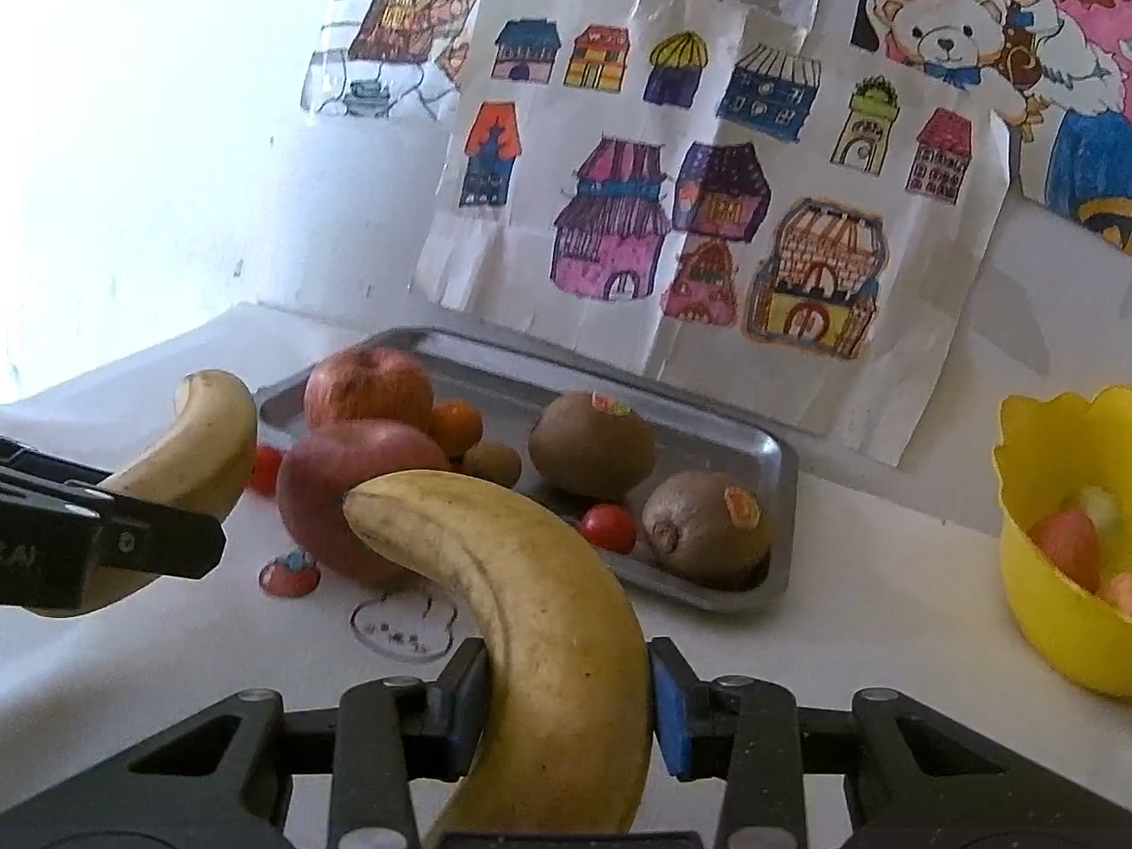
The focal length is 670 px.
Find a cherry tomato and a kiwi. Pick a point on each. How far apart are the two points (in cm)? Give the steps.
Cherry tomato: at (607, 525), depth ≈ 30.5 cm
Kiwi: at (588, 445), depth ≈ 33.6 cm
Offset across the image ≈ 4.0 cm
Depth offset = 33.6 − 30.5 = 3.1 cm
Distance = √(offset across the image² + depth offset²) = √(4.0² + 3.1²) = 5.1 cm
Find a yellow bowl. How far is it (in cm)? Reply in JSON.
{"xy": [1105, 437], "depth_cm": 34.1}
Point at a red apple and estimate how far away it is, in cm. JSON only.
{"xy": [361, 380], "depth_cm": 31.2}
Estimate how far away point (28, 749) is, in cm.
14.9
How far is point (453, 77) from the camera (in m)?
0.41
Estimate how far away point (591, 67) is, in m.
0.38
